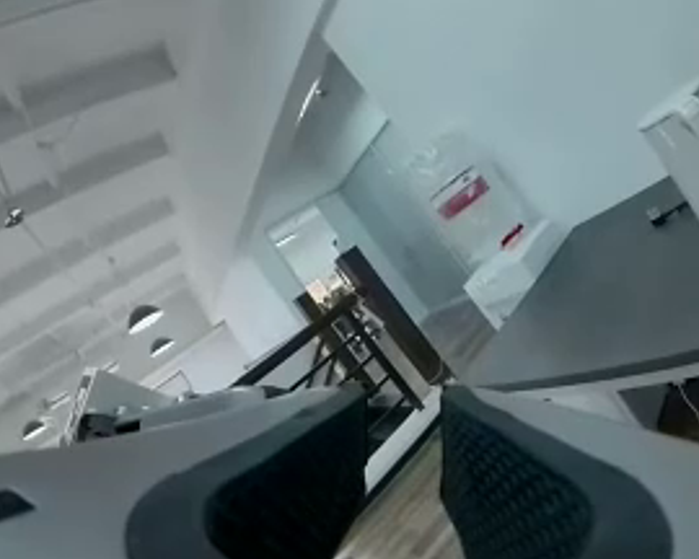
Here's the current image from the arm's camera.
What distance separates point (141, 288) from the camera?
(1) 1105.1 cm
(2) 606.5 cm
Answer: 2
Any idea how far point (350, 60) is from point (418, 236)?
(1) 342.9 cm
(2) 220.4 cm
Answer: 1
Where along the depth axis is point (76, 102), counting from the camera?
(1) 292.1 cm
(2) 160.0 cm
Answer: 1
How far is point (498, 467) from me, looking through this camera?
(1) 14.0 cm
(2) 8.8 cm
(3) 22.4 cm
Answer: 2
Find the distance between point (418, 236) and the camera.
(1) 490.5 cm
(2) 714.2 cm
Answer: 1
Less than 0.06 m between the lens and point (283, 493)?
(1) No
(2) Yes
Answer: 1
